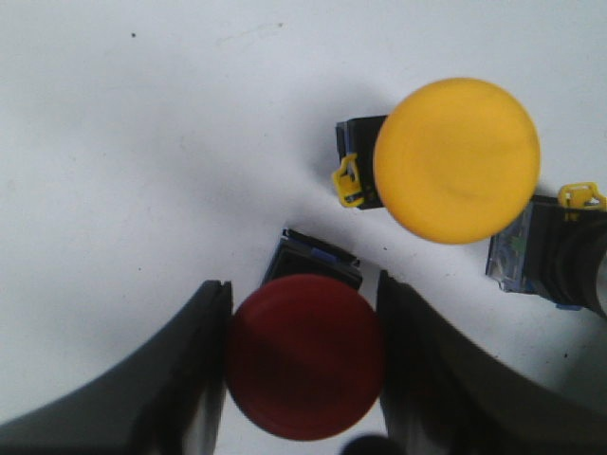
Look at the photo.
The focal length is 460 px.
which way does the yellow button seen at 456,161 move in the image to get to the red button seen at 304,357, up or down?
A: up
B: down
B: down
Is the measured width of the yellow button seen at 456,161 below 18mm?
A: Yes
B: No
B: No
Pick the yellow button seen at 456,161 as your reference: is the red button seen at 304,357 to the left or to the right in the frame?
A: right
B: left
B: left
